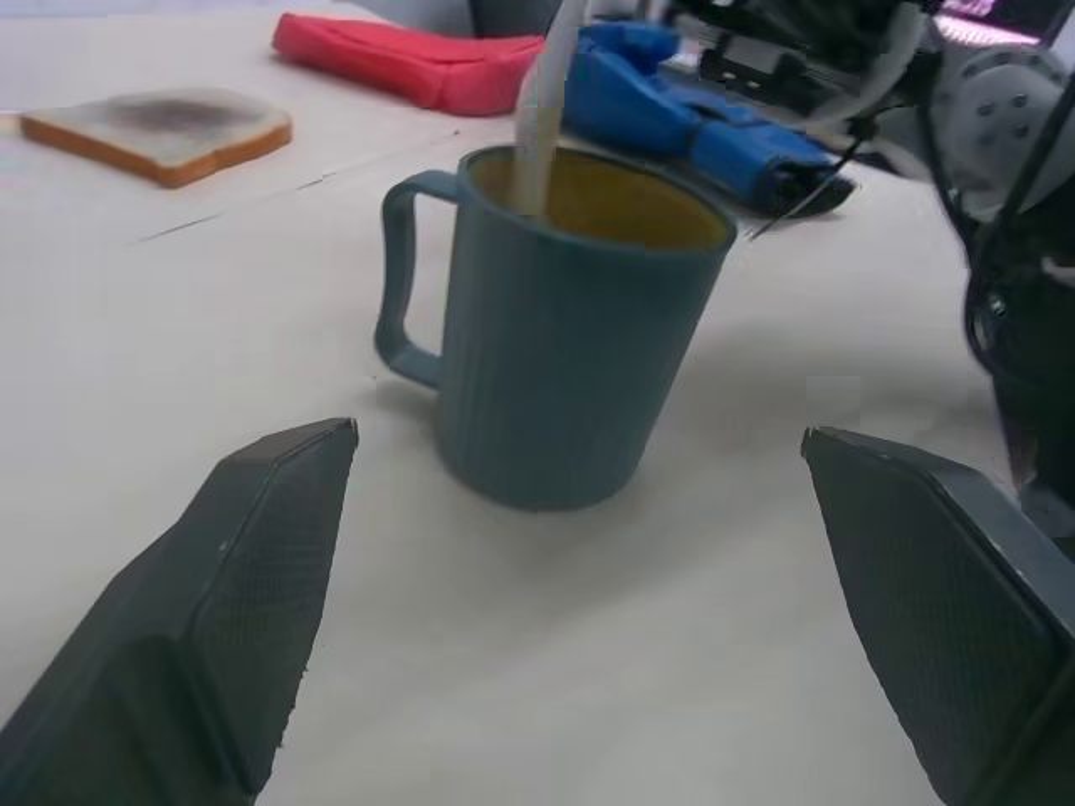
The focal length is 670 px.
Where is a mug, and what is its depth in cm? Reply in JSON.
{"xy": [576, 306], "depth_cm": 17.4}
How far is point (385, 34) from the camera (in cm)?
58.5
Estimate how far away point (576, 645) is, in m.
0.177
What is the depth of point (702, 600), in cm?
19.6
